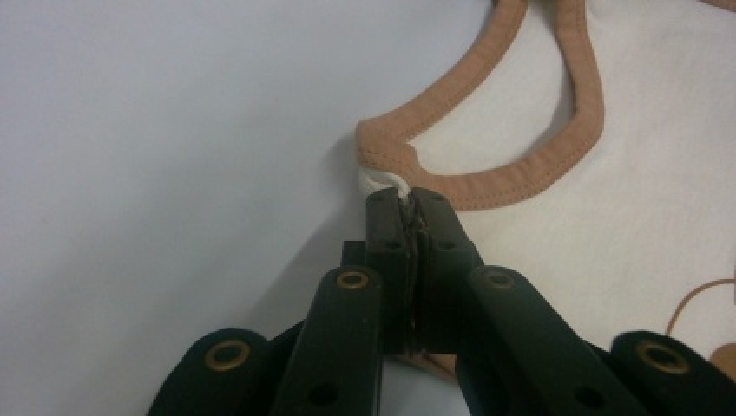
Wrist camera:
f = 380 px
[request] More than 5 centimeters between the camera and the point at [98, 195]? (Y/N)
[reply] Y
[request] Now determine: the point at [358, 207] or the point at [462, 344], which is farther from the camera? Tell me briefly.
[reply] The point at [358, 207], I'd say.
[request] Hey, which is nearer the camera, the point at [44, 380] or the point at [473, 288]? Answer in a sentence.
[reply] The point at [473, 288] is nearer the lens.
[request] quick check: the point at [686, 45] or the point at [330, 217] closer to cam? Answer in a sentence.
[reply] The point at [330, 217] is nearer.
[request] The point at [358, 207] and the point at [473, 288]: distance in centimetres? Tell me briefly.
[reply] Close to 4.7 centimeters.
